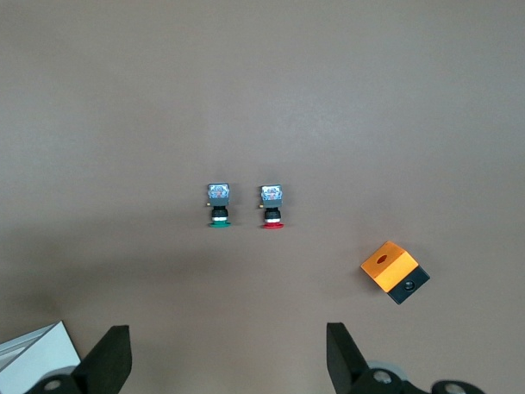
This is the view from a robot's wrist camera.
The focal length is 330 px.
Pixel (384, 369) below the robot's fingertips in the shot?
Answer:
yes
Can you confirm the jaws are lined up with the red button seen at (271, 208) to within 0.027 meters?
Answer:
no
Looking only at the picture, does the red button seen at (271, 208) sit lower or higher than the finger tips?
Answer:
higher
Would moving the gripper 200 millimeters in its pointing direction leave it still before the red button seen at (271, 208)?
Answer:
yes
